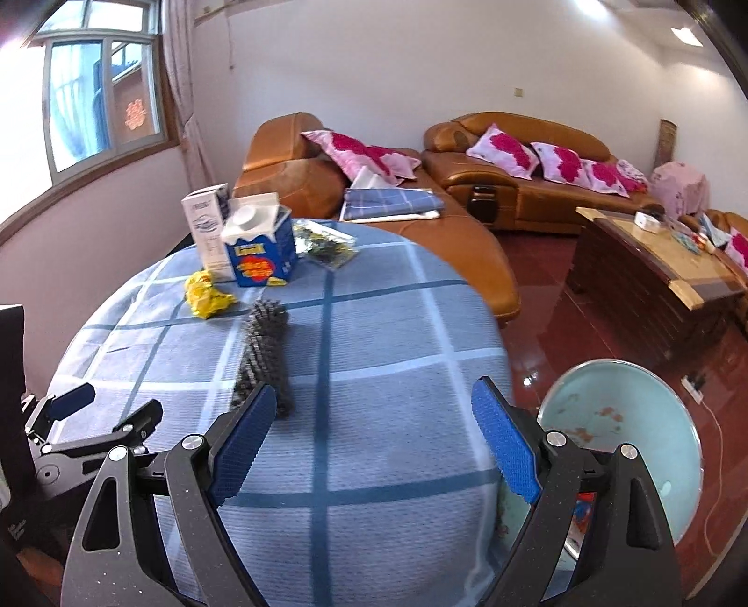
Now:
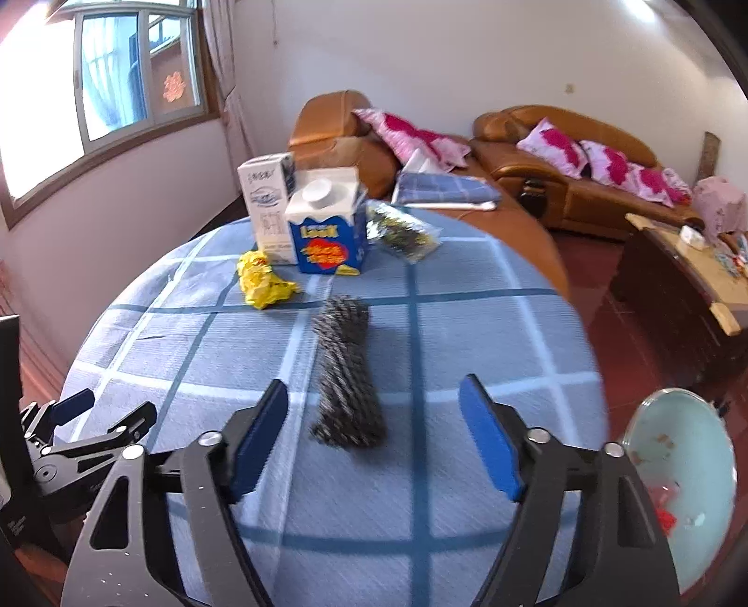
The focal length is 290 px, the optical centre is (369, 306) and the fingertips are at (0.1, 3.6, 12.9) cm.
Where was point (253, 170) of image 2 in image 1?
[194, 201]
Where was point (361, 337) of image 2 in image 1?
[278, 333]
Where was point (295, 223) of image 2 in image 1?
[230, 244]
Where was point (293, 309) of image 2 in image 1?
[231, 317]
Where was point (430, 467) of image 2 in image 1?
[330, 434]
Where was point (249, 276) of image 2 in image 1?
[193, 290]
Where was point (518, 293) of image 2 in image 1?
[424, 286]
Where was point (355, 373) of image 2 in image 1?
[267, 359]
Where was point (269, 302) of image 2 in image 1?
[211, 311]
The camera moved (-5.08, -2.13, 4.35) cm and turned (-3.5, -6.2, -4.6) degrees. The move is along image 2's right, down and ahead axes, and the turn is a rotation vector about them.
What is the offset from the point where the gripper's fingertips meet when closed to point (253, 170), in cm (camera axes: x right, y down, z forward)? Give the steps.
Match in image 1: (194, 201)
Lens distortion: too large to triangulate
Depth ~ 26.4 cm
Right of the camera ~ -12.3 cm
Down from the camera ~ -14.4 cm
Offset = (right, down, depth) - fingertips = (-12.3, -14.4, 26.4) - (0.1, 3.6, 12.9) = (-12.4, -18.0, 13.5) cm
Is that point where the fingertips would close? no
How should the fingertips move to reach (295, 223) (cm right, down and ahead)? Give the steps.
Match in image 1: (230, 244)
Lens distortion: too large to triangulate
Depth ~ 28.5 cm
Right of the camera ~ -7.7 cm
Down from the camera ~ -8.6 cm
Offset = (right, down, depth) - fingertips = (-7.7, -8.6, 28.5) - (0.1, 3.6, 12.9) = (-7.8, -12.2, 15.6) cm
Is that point where the fingertips would close? no
